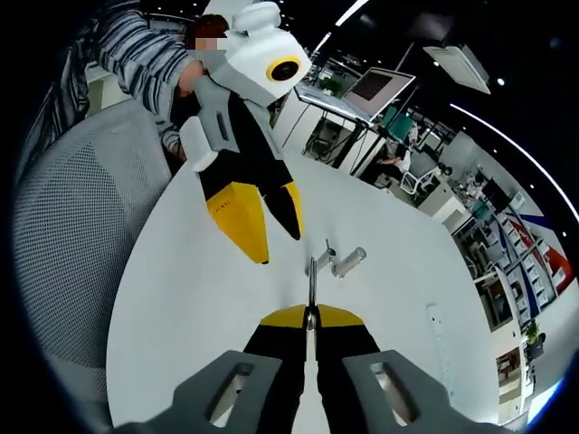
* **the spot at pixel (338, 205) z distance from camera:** 45 cm
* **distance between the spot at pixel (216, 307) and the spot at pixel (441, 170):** 472 cm
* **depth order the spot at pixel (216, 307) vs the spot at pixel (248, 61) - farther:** The spot at pixel (216, 307)
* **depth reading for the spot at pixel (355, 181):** 59 cm
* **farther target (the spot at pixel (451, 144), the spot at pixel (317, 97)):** The spot at pixel (451, 144)
